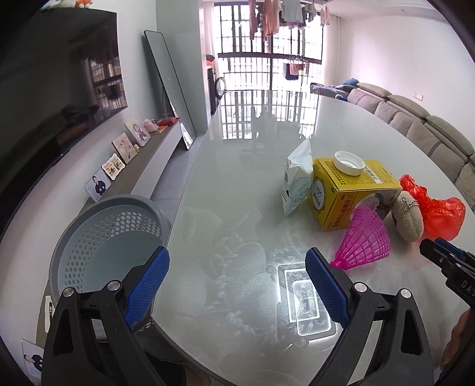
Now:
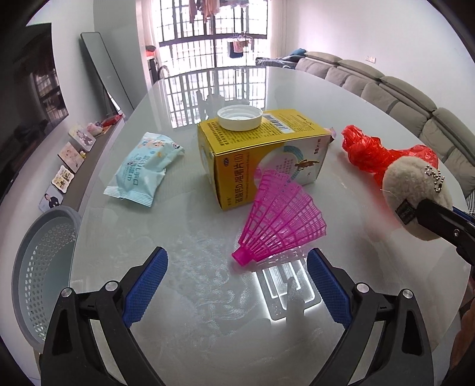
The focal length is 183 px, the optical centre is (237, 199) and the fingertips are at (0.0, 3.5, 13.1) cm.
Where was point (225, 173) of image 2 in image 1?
[338, 204]
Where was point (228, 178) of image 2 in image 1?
[338, 208]
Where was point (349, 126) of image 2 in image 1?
[406, 175]
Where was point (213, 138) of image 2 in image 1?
[333, 176]
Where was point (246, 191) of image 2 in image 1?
[342, 220]
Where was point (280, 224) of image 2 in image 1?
[367, 245]
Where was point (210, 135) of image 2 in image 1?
[331, 173]
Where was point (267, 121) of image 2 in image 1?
[365, 171]
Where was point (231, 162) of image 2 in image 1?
[345, 198]
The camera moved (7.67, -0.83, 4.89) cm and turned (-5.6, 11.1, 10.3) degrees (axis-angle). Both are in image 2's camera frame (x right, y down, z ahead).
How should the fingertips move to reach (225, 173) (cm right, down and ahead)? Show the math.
Match in image 1: (338, 204)
Lens distortion: too large to triangulate
Estimated depth ≈ 14.3 cm
Right of the camera = (x - centre x) * depth / focal length = (225 - 237) * 14.3 / 183 = -0.9 cm
Down from the camera = (y - centre y) * depth / focal length = (173 - 199) * 14.3 / 183 = -2.0 cm
From the fingertips = (right, down, depth) - fingertips = (-0.9, -2.0, 14.3) - (0.0, 3.5, 13.1) = (-0.9, -5.5, 1.2) cm
If I closed now, would that point be between the fingertips? no
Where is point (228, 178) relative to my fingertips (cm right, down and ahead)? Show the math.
Match in image 1: (338, 208)
Lens distortion: too large to triangulate
Estimated depth ≈ 14.8 cm
Right of the camera = (x - centre x) * depth / focal length = (228 - 237) * 14.8 / 183 = -0.7 cm
Down from the camera = (y - centre y) * depth / focal length = (178 - 199) * 14.8 / 183 = -1.7 cm
From the fingertips = (right, down, depth) - fingertips = (-0.7, -1.7, 14.8) - (0.0, 3.5, 13.1) = (-0.7, -5.2, 1.7) cm
If I closed now, would that point be between the fingertips? no
